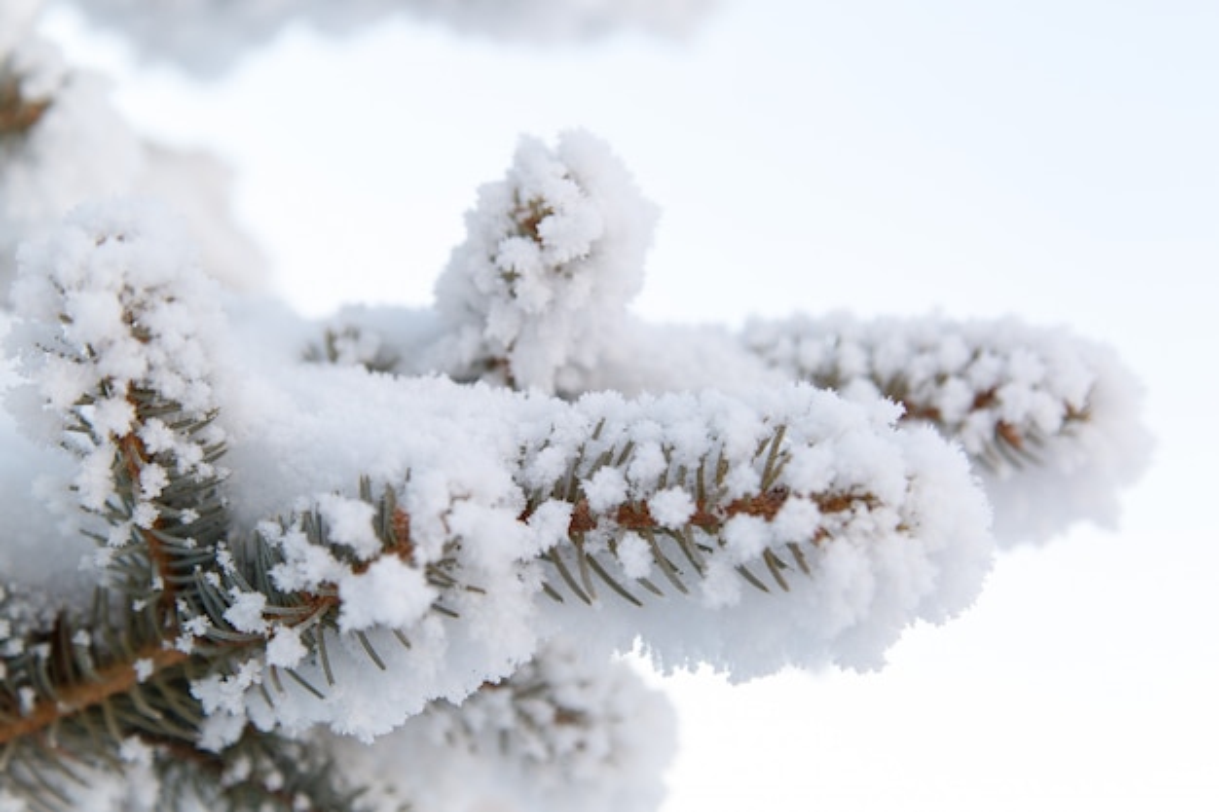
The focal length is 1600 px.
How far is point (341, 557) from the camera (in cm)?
31.8
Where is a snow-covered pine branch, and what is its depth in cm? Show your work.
Location: (544, 267)
Endpoints: (487, 380), (606, 145)
Size in the image = √((606 − 487)² + (380 − 145)²) = 263 px
Actual size ≈ 6.5 cm
Distance from the camera = focal length × actual size / size in the image = 1600 × 6.5 / 263 = 39.5 cm
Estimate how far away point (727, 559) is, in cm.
32.1
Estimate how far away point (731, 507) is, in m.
0.319
